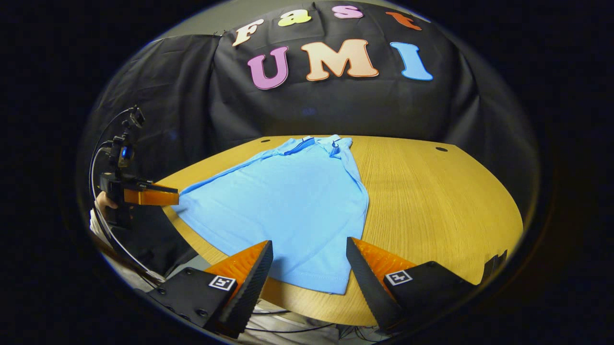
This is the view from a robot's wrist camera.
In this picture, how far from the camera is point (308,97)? 27.1 inches
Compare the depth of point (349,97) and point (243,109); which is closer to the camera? Point (349,97)
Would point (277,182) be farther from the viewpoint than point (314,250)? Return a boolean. True
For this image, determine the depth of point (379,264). 3.4 inches
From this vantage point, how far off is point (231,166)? 18.5 inches
